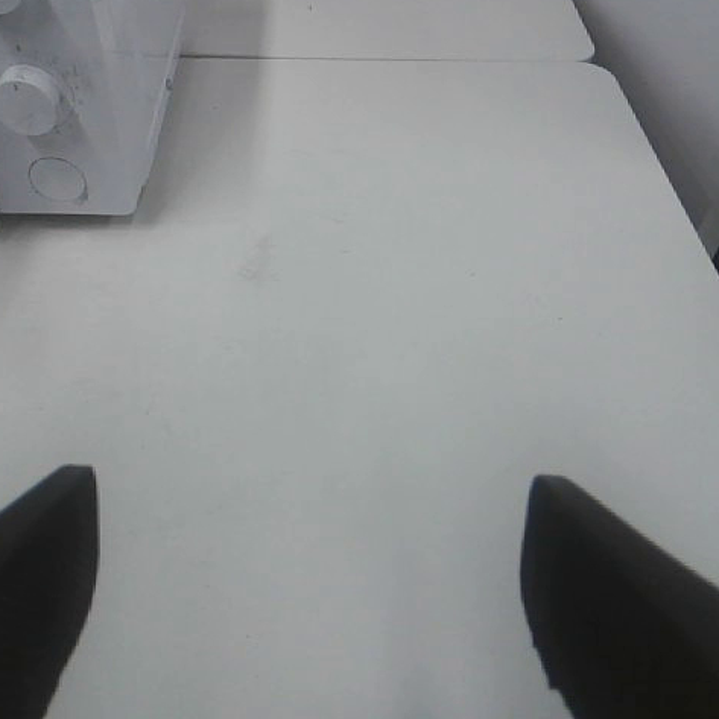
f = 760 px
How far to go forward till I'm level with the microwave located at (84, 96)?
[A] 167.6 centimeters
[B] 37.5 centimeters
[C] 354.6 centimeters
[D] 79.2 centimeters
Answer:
[B] 37.5 centimeters
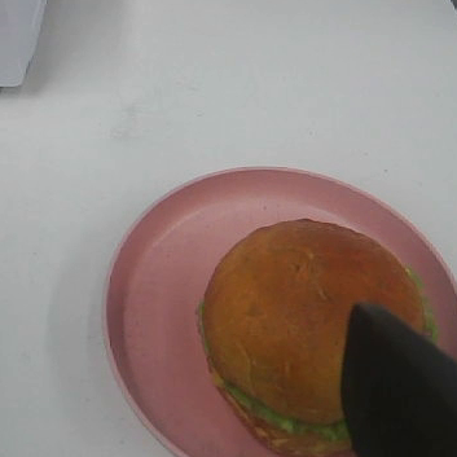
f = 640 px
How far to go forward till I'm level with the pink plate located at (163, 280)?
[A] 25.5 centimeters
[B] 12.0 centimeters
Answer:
[A] 25.5 centimeters
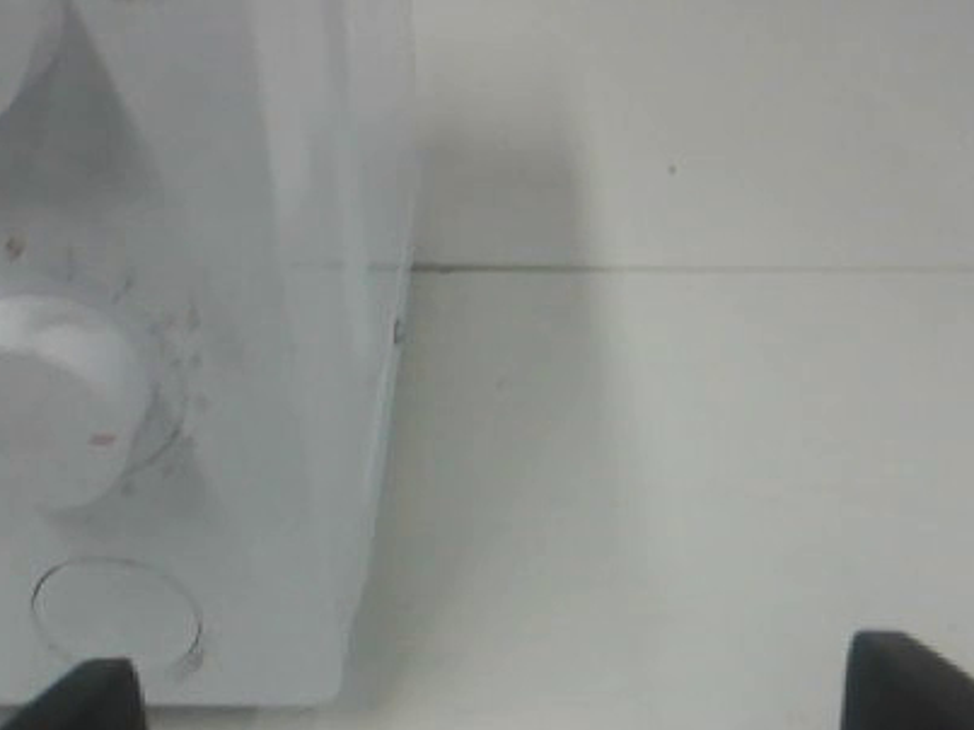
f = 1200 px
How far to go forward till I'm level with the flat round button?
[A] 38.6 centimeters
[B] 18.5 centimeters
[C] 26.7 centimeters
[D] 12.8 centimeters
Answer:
[D] 12.8 centimeters
